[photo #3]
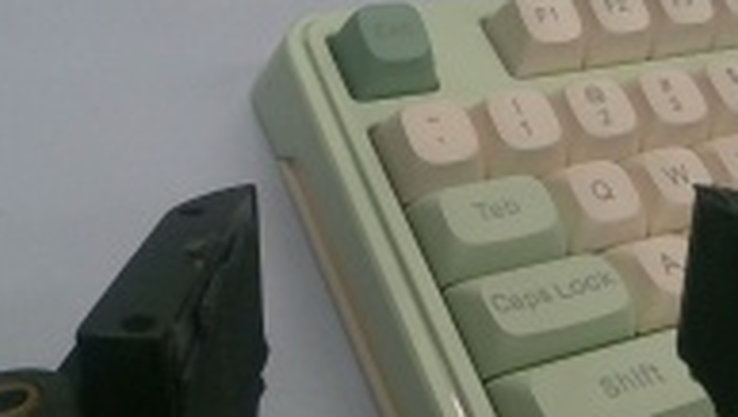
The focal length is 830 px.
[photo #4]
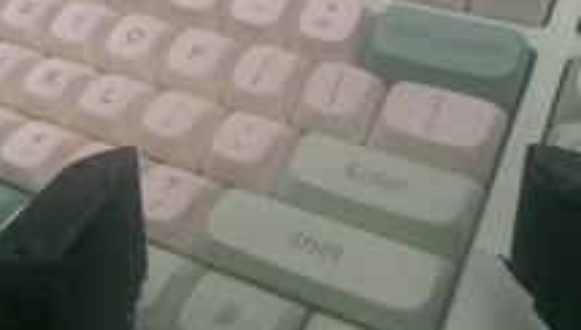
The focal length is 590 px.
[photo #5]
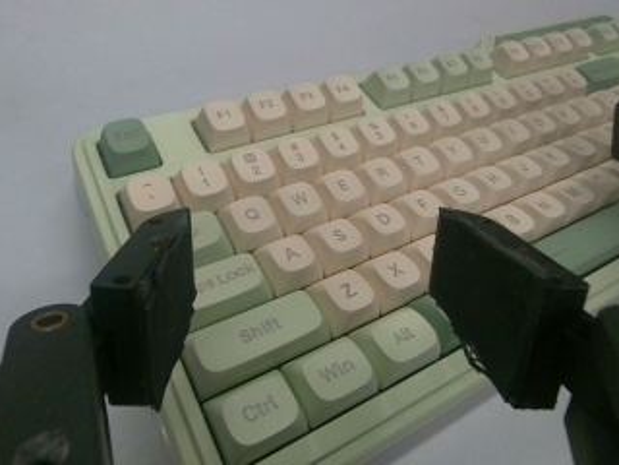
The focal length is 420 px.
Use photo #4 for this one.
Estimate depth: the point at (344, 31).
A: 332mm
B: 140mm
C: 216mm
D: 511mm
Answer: B
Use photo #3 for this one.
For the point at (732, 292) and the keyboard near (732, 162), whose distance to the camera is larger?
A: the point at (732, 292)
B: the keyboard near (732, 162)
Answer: B
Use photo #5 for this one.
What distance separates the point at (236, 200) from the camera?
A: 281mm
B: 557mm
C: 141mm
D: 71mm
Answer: C
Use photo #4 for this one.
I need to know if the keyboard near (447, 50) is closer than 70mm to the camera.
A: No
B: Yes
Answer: A
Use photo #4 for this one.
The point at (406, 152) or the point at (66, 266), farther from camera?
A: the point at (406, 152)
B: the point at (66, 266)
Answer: A
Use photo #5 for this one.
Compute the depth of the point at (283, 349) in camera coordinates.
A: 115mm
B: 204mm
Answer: A
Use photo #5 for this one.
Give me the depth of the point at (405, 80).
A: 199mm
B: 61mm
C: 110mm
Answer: A
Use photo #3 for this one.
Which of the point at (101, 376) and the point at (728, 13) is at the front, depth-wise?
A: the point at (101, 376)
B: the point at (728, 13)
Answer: A
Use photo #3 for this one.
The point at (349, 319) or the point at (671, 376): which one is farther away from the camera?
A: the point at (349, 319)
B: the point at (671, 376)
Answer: A
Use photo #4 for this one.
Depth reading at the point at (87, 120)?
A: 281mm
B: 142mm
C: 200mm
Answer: B
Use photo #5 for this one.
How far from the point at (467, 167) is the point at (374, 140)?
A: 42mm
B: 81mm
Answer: A
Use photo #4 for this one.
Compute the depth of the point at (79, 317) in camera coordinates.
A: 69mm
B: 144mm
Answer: A
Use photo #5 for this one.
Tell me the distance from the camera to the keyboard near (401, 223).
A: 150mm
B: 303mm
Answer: A
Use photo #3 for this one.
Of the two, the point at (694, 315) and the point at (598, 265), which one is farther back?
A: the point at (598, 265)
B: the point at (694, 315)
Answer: A
